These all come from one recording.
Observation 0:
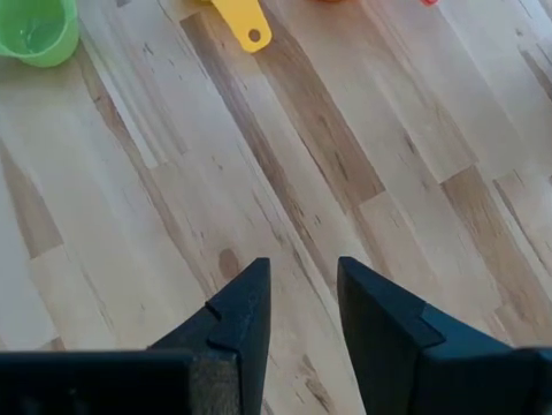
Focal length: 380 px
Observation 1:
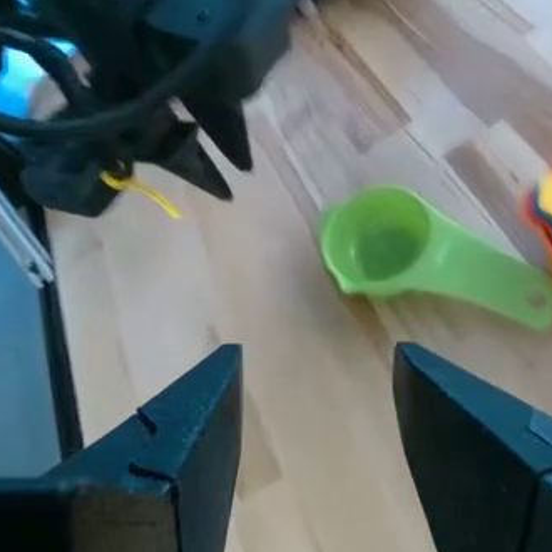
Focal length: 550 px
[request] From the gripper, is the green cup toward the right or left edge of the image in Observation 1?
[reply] right
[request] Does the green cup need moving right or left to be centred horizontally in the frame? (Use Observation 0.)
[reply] right
